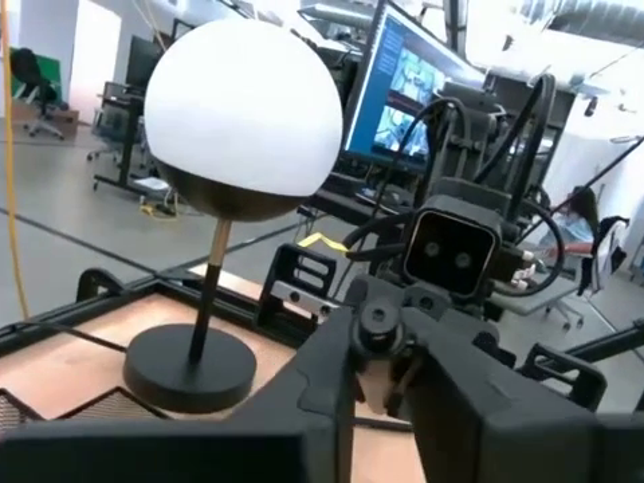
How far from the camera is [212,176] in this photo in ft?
1.276

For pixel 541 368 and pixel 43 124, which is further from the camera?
pixel 43 124

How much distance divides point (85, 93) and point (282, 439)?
665.5 centimetres

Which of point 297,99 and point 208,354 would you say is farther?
point 208,354

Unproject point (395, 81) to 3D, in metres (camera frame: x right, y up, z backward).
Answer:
(0.219, 0.478, -1.293)

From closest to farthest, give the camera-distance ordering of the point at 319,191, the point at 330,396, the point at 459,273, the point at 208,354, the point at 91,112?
the point at 330,396
the point at 459,273
the point at 208,354
the point at 319,191
the point at 91,112

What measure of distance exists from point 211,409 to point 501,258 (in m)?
0.361

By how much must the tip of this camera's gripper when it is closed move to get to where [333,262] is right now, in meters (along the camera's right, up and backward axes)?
(-0.006, 0.008, -0.149)

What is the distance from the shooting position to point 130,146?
180.73 inches

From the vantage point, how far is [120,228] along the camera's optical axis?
3.561 m

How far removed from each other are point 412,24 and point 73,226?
118.94 inches

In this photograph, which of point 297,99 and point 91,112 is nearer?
point 297,99

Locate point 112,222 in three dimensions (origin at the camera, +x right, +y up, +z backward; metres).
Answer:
(-1.750, 0.161, -3.652)

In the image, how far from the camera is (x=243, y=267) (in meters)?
3.465

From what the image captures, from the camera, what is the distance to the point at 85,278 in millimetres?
648

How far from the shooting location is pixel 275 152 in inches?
15.63

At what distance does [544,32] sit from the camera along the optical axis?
4.952 metres

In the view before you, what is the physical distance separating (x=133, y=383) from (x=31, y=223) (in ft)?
10.959

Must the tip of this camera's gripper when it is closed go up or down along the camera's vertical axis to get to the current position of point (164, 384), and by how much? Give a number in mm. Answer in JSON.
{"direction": "down", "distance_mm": 130}

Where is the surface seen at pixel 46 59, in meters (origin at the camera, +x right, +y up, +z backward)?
(-3.543, 2.336, -5.638)

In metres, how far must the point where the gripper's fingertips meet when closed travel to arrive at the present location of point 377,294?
0.116

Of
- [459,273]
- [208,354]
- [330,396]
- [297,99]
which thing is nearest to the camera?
[330,396]

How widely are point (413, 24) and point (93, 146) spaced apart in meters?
5.481

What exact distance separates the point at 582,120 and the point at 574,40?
918mm

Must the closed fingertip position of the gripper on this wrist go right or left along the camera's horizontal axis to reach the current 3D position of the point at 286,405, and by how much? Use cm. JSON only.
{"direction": "left", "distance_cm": 1.8}

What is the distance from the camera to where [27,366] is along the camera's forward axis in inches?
18.28

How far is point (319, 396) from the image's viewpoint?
2.49 inches
